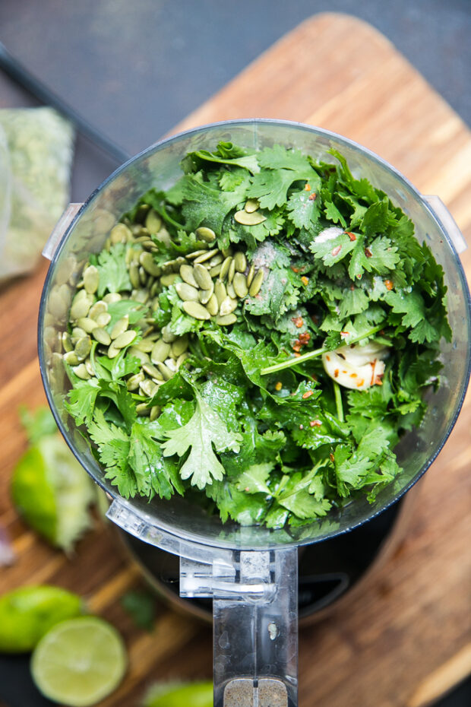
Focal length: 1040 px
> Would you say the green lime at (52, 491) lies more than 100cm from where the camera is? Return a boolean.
False
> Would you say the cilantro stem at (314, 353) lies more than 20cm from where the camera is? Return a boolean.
True
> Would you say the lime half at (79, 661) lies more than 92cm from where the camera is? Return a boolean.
False
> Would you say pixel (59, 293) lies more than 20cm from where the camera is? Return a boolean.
True
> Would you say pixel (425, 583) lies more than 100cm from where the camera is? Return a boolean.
False
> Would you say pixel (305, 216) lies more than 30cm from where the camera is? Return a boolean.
True
